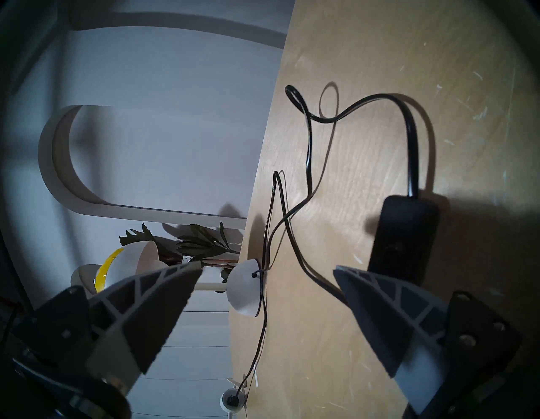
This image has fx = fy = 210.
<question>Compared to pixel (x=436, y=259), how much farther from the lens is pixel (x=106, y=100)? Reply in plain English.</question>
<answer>The difference in camera distance, pixel (x=106, y=100) minus pixel (x=436, y=259), is 1019 millimeters.</answer>
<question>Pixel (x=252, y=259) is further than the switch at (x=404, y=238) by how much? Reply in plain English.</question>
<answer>In this image, pixel (x=252, y=259) is behind the switch at (x=404, y=238) by roughly 351 millimeters.</answer>
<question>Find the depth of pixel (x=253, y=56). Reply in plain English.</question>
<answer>Pixel (x=253, y=56) is at a depth of 1157 millimeters.</answer>
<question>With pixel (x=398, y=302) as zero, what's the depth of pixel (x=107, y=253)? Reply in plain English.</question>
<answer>Pixel (x=107, y=253) sits deeper in the scene than pixel (x=398, y=302), by 1486 millimeters.</answer>
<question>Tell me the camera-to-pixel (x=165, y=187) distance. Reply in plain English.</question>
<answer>Looking through the camera, pixel (x=165, y=187) is about 1606 millimeters away.</answer>
